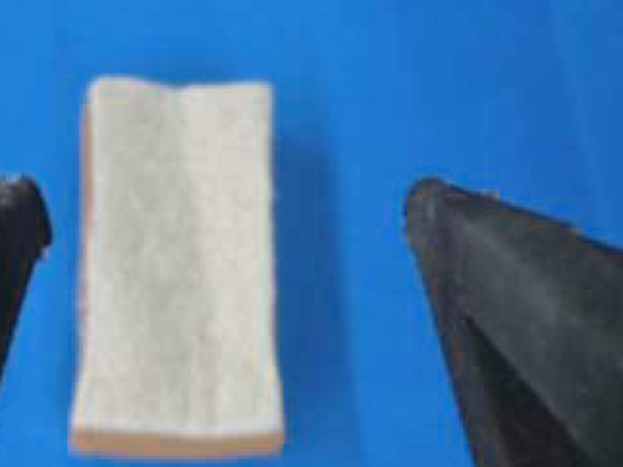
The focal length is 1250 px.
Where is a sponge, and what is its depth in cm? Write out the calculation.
Position in the image: (178, 375)
Edges: (176, 87), (176, 458)
Span in the image = 458 - 87 = 371 px
Real span ~ 11.0 cm
Distance from the camera = focal length * real span / span in the image = 1250 * 11.0 / 371 = 37.1 cm
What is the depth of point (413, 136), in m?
0.406
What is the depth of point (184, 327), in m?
0.346
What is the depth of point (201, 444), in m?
0.336
